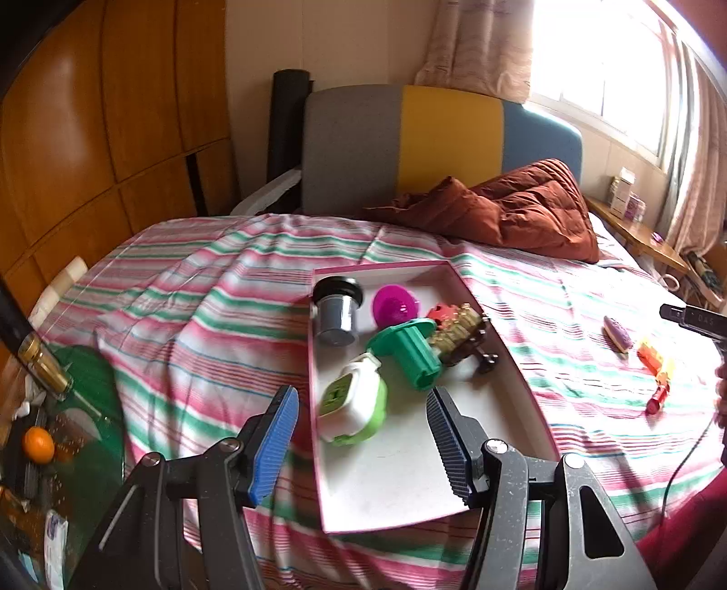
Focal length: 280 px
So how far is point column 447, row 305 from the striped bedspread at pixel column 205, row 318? about 31.5 centimetres
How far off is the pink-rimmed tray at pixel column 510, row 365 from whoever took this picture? about 24.2 centimetres
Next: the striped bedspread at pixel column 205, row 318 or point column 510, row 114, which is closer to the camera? the striped bedspread at pixel column 205, row 318
